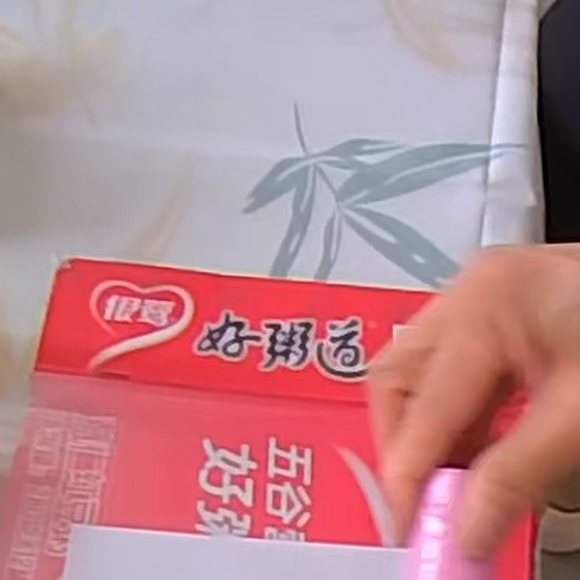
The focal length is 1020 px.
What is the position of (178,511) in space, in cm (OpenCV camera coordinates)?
(-4.3, 8.4, 38.2)

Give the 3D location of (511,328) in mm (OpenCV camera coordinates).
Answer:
(63, 11, 288)

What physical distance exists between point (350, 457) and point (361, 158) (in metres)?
0.137

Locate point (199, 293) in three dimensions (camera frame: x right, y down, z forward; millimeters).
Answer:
(-37, 2, 421)

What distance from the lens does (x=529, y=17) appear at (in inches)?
19.18

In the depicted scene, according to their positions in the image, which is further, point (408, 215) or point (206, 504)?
point (408, 215)

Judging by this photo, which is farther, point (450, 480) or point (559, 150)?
point (559, 150)

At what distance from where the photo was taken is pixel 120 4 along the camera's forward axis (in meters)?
0.496

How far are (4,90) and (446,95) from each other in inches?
7.83

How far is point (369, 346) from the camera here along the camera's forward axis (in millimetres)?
409

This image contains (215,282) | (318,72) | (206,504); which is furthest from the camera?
(318,72)

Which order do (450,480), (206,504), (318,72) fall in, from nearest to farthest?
1. (450,480)
2. (206,504)
3. (318,72)

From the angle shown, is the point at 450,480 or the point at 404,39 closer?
the point at 450,480

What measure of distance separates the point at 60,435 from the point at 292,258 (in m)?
0.120

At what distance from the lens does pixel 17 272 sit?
0.433 m

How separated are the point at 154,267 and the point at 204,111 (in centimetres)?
8.1

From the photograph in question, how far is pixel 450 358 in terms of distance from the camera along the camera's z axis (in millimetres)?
296

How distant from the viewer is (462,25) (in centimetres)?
48.2

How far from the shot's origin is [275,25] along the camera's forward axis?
1.591ft

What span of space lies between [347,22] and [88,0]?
0.123 metres

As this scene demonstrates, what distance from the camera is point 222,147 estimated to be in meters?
0.458

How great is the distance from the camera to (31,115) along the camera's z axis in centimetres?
46.9
